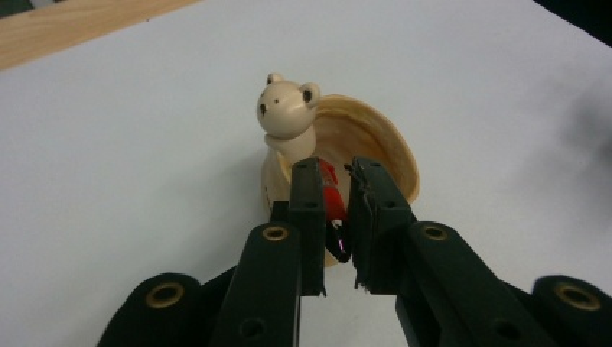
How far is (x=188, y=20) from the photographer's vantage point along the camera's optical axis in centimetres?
29.8

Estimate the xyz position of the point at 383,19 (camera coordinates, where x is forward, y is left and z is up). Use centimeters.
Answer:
(33.6, -8.5, 16.6)

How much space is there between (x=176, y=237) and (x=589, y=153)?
35.2 centimetres

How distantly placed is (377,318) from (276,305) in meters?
0.160

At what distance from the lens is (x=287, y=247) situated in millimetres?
68

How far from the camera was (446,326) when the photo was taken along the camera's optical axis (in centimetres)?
5.4

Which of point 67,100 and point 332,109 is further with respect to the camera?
point 67,100

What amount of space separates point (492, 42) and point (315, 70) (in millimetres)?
211

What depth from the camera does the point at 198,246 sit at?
0.198 m

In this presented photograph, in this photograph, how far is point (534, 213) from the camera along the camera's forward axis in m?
0.242

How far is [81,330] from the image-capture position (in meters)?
0.169

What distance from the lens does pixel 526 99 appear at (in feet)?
0.996

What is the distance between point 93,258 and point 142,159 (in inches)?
2.81

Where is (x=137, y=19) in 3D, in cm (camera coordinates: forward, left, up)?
(32.3, 17.3, 16.0)

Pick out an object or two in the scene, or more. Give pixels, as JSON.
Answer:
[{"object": "thin red pen", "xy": [329, 197]}]

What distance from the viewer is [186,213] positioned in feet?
0.682

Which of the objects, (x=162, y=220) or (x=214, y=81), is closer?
(x=162, y=220)
